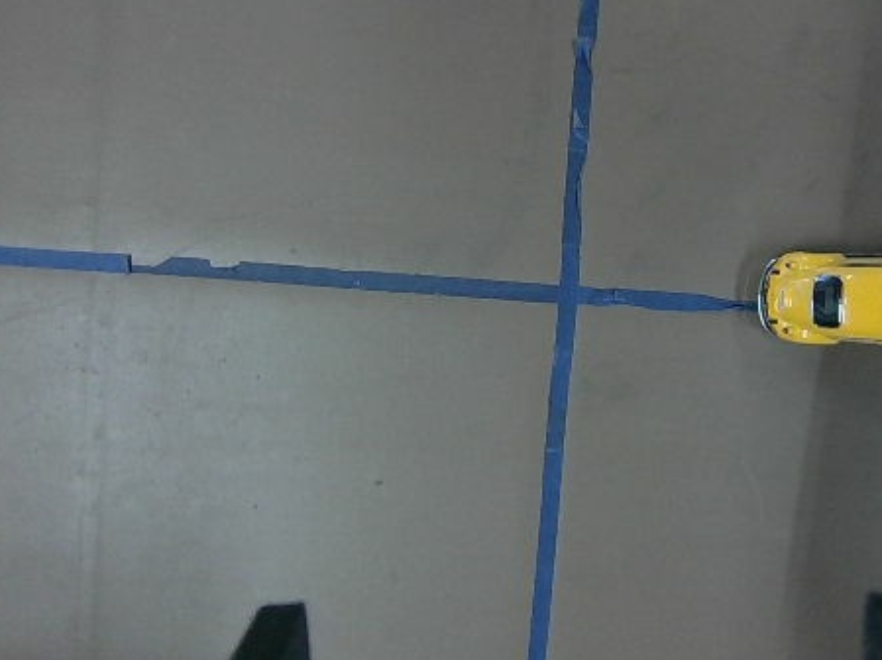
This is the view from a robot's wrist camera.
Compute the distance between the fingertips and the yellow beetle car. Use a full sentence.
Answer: The distance separating the yellow beetle car from the fingertips is 13.3 inches.
